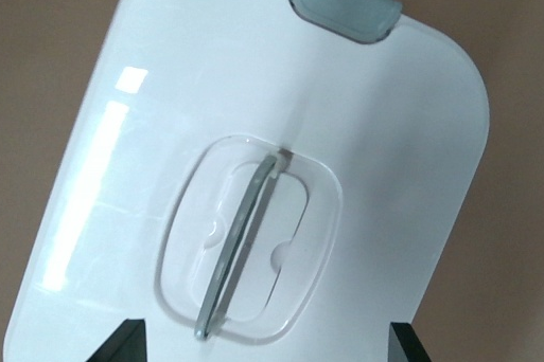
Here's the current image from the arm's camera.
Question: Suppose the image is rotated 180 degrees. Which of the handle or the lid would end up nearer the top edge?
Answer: the handle

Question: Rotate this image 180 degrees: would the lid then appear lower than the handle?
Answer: yes

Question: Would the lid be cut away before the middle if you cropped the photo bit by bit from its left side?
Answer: no

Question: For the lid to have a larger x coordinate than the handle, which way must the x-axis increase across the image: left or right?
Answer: right

